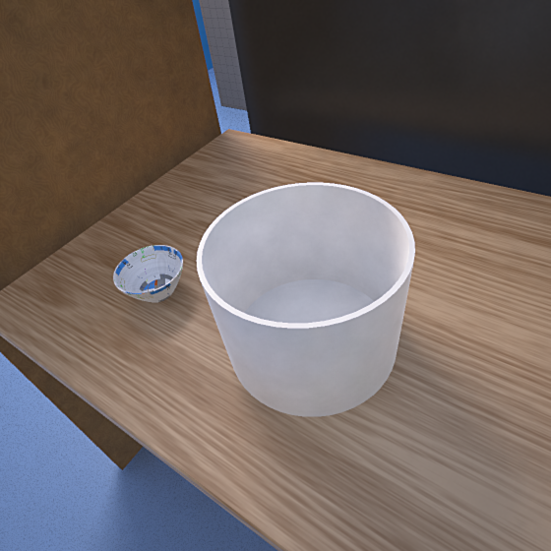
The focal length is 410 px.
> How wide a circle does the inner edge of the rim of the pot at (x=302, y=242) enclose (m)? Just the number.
0.20
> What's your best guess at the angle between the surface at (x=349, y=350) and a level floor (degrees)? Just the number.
89
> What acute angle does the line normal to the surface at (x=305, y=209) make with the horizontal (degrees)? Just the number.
1
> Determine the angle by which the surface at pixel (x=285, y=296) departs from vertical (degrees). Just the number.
90
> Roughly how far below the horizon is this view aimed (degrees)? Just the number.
45
